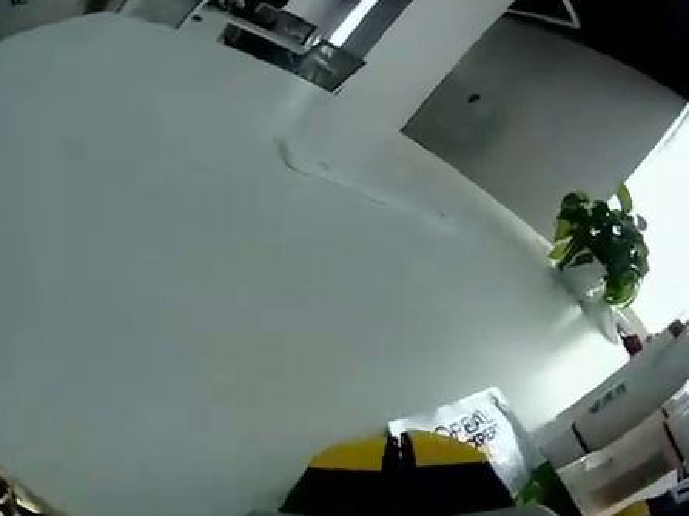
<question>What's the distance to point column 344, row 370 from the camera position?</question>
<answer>Roughly 14.1 cm.</answer>
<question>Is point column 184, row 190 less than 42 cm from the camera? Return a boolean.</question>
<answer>True</answer>
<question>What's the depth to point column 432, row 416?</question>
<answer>Roughly 13.4 cm.</answer>
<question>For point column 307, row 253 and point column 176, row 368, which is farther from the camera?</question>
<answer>Point column 307, row 253.</answer>
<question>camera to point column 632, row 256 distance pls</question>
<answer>Roughly 65.1 cm.</answer>
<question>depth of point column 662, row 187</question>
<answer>Roughly 147.4 cm.</answer>
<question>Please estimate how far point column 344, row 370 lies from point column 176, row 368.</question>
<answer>Roughly 7.4 cm.</answer>
